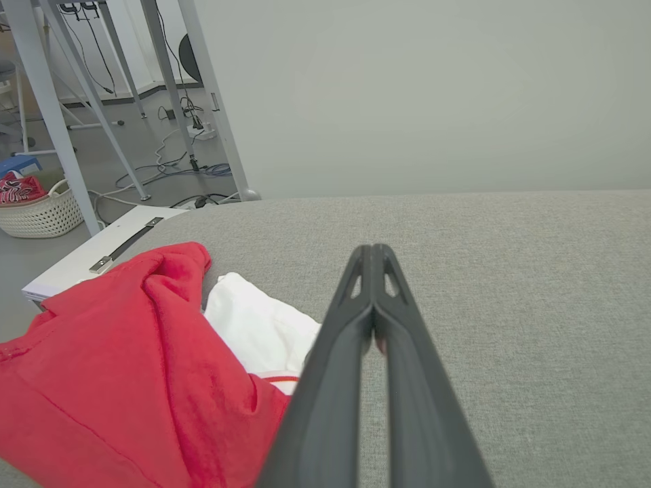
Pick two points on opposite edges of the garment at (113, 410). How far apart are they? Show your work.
Actual span ≈ 14.2 cm
Edge pixels: (11, 464), (229, 350)
Span in the image = √((229 − 11)² + (464 − 350)²) = 246 px
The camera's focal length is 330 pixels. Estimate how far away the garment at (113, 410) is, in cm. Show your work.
Distance = focal length × actual span / span in the image = 330 × 14.2 / 246 = 19.0 cm
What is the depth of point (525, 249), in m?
0.34
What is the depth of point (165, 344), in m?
0.22
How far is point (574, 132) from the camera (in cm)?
59.7
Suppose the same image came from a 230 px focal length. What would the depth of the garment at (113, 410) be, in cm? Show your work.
Distance = focal length × actual span / span in the image = 230 × 14.2 / 246 = 13.3 cm
